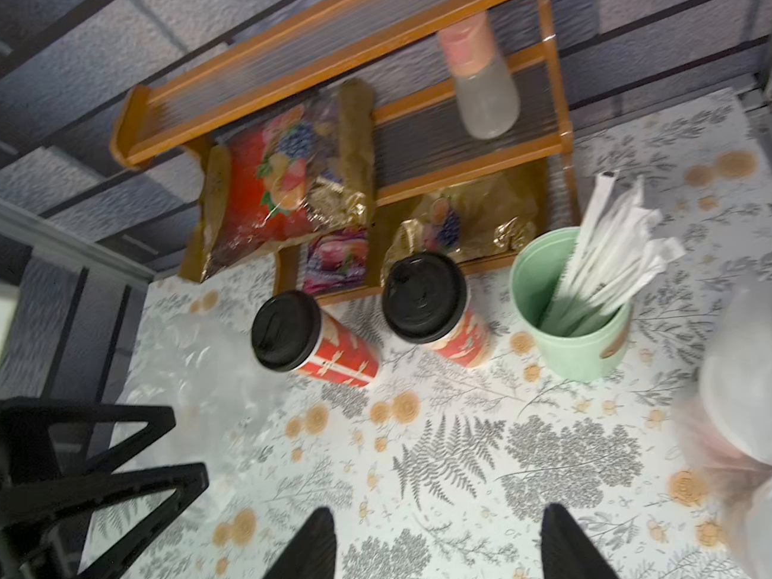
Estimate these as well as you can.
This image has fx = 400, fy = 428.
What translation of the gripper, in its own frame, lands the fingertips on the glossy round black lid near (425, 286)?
1.0 centimeters left, 7.1 centimeters down, 28.3 centimeters forward
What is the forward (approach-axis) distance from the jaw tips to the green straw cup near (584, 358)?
25.8 centimeters
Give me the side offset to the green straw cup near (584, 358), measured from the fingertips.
14.2 centimeters right
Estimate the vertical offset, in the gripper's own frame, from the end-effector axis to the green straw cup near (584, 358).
12.9 centimeters down
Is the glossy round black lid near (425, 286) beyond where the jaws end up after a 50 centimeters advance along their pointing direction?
nope
